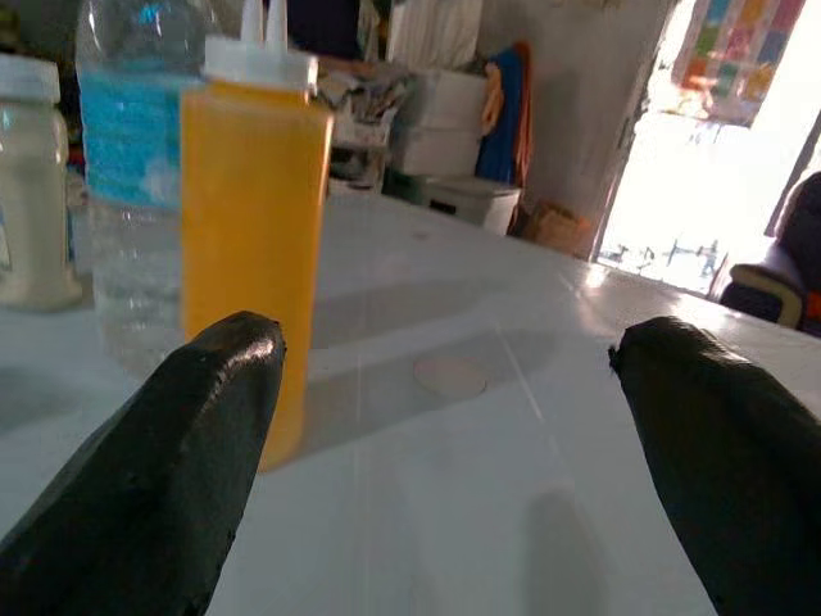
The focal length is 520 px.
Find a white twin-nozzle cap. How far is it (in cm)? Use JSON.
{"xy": [261, 60], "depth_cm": 16.0}
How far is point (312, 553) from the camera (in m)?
0.179
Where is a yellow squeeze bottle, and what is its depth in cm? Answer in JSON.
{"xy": [254, 134], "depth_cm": 15.8}
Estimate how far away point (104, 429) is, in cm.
6.3
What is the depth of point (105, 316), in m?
0.250
